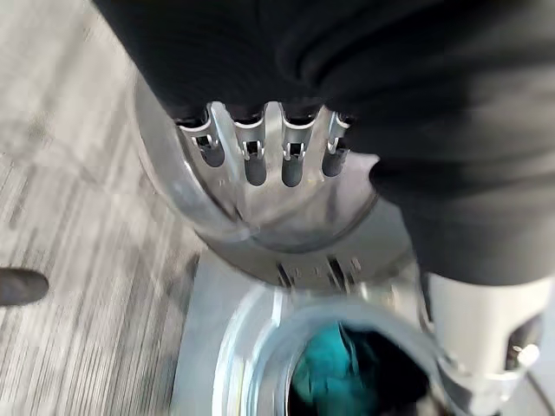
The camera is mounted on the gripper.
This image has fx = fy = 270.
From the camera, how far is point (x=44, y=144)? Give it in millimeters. 484
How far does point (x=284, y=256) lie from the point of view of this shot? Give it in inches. 14.2
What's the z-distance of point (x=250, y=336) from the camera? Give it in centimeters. 46.0
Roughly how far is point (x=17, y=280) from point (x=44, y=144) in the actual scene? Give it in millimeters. 240
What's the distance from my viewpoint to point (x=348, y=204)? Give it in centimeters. 28.0
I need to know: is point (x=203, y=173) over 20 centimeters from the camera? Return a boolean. True
